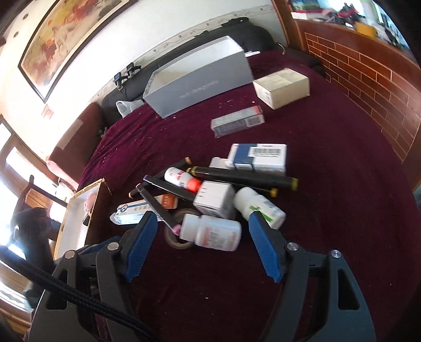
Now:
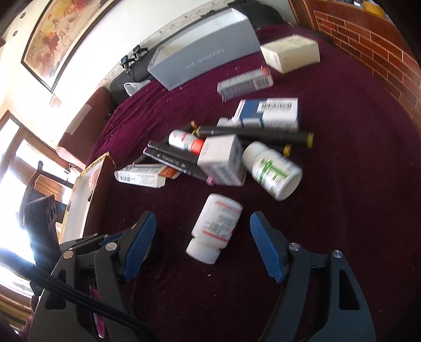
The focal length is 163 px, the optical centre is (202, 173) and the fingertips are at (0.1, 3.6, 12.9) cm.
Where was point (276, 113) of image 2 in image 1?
[266, 159]
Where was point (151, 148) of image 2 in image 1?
[147, 182]
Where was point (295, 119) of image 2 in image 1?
[283, 164]
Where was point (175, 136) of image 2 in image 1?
[171, 174]
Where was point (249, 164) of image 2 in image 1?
[240, 206]
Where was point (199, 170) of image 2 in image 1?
[194, 208]
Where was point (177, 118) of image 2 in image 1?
[172, 151]
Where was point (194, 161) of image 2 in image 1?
[189, 199]
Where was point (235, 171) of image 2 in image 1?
[227, 214]
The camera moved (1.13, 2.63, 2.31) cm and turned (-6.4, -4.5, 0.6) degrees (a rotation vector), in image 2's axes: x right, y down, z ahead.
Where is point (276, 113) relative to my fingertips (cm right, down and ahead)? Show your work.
Match in image 1: (266, 159)
Lens distortion: too large to triangulate
Depth by eye ≈ 15.2 cm
Right of the camera ≈ 8.0 cm
Down from the camera ≈ -6.3 cm
From the fingertips = (right, down, depth) - fingertips = (8.0, -6.3, 15.2) - (0.1, 3.6, 12.9) = (7.9, -9.9, 2.3) cm
Between the fingers? no
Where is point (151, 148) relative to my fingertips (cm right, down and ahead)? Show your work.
Match in image 1: (147, 182)
Lens distortion: too large to triangulate
Depth by eye ≈ 25.8 cm
Right of the camera ≈ -8.4 cm
Down from the camera ≈ -4.2 cm
From the fingertips = (right, down, depth) - fingertips = (-8.4, -4.2, 25.8) - (0.1, 3.6, 12.9) = (-8.5, -7.8, 12.9) cm
Between the fingers? no
